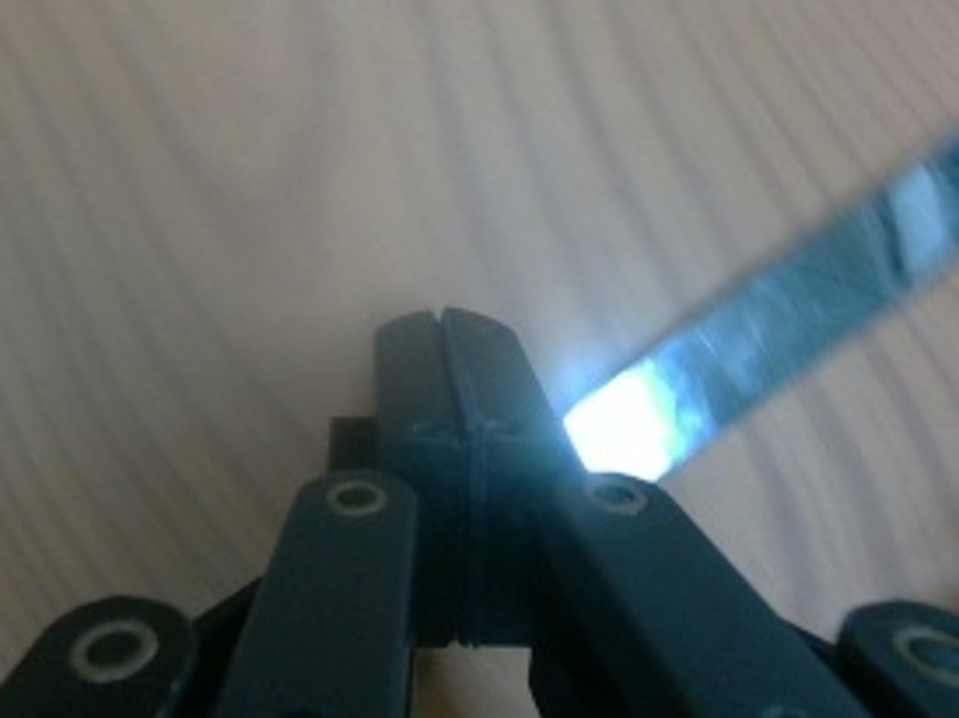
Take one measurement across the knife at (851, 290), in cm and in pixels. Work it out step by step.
Physical span ≈ 1.5 cm
Edge pixels: (813, 237), (874, 322)
Span in the image = √((874 − 813)² + (322 − 237)²) = 105 px
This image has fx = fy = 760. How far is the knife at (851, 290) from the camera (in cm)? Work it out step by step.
Distance from the camera = focal length × physical span ÷ span in the image = 760 × 1.5 ÷ 105 = 10.9 cm
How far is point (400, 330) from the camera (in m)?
0.112
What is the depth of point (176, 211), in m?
0.116
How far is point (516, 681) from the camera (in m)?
0.105
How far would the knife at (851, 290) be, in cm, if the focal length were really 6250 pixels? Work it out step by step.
Distance from the camera = focal length × physical span ÷ span in the image = 6250 × 1.5 ÷ 105 = 89.3 cm
